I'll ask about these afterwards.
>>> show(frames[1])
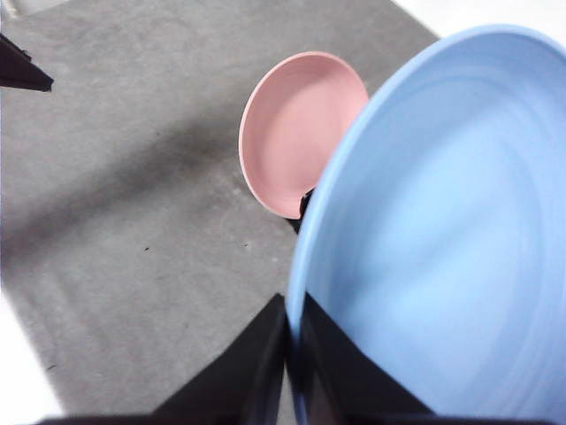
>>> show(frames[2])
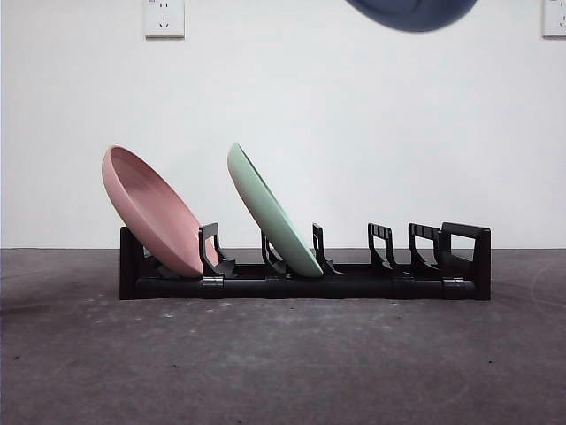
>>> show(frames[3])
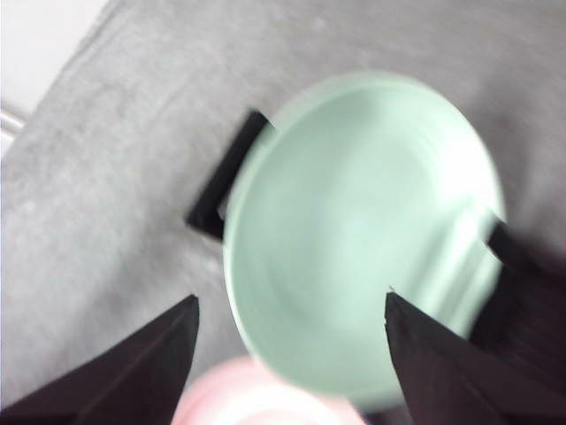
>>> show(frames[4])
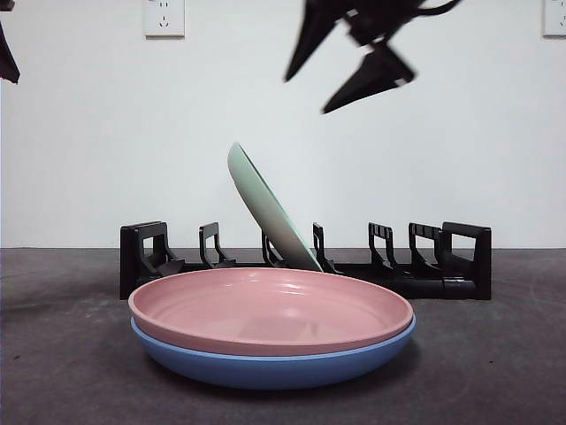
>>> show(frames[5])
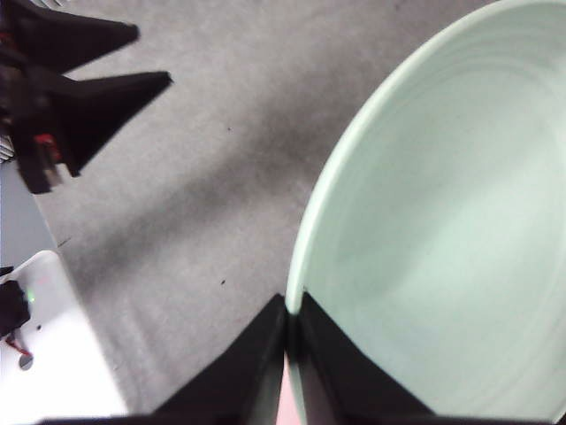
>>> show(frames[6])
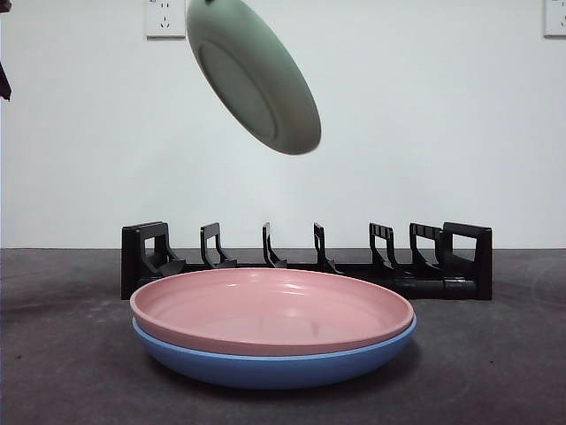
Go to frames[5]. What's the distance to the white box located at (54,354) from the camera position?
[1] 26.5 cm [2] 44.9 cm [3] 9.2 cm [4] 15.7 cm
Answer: [2]
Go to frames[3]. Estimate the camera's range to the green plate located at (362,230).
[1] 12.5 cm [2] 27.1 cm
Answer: [2]
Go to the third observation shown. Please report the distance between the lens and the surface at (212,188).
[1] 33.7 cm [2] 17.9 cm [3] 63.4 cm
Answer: [1]
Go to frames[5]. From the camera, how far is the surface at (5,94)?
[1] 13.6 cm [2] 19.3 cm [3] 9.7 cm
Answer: [2]
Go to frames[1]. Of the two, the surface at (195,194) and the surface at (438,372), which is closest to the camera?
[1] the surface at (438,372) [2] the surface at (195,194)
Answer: [1]
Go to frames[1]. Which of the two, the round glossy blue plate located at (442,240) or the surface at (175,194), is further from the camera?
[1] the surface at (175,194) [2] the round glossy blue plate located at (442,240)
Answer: [1]
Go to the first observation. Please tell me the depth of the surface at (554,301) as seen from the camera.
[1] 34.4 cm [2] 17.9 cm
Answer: [2]
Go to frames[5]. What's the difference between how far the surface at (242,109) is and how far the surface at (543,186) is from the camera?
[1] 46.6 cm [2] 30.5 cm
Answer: [2]
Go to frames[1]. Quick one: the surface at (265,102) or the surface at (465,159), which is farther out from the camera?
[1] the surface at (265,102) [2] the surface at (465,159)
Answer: [1]
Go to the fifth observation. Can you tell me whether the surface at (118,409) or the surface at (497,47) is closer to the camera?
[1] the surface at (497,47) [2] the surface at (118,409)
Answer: [1]
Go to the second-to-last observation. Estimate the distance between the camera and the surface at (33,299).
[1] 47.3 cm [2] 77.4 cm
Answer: [1]
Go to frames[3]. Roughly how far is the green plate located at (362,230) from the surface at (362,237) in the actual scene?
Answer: 0.4 cm
